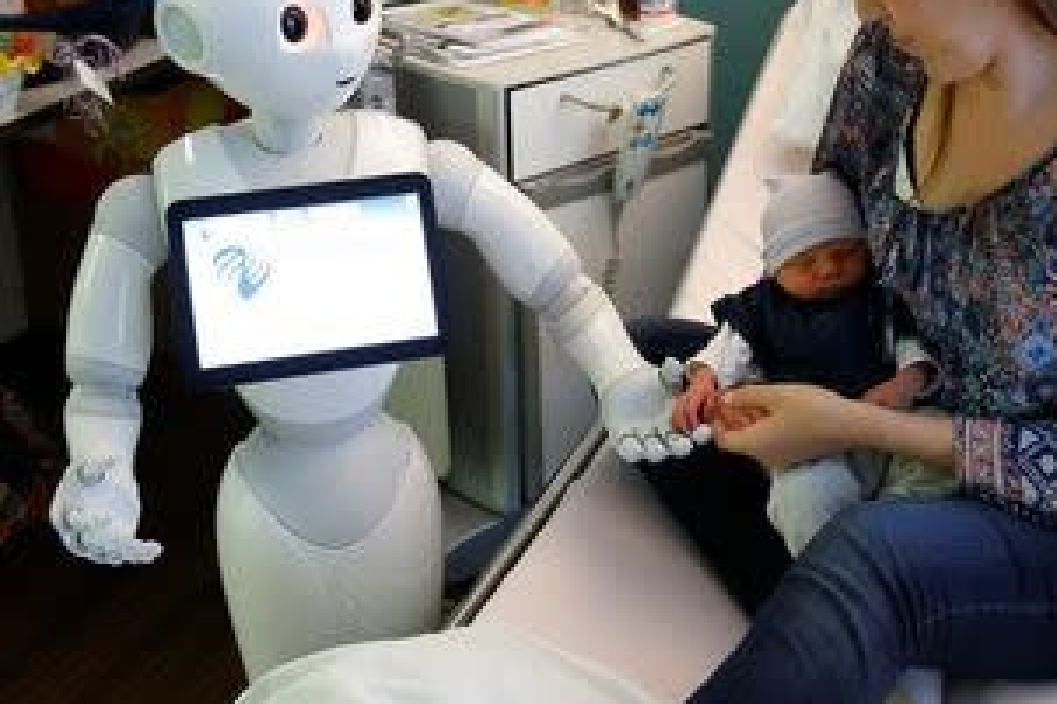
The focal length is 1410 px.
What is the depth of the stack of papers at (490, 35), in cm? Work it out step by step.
Edge pixels: (382, 30), (573, 30)
Real span ≈ 25.0 cm
Apparent span = 573 − 382 = 191 px
Distance = focal length × real span ÷ apparent span = 1410 × 25.0 ÷ 191 = 184.6 cm
